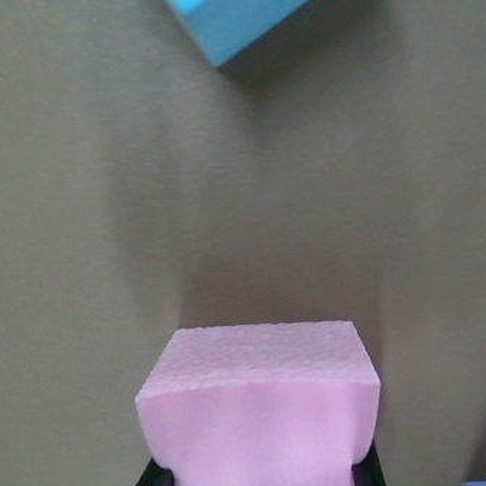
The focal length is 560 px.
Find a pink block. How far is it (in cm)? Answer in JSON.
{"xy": [258, 415], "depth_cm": 13.2}
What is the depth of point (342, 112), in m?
0.180
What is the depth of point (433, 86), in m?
0.180
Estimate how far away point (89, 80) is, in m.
0.177
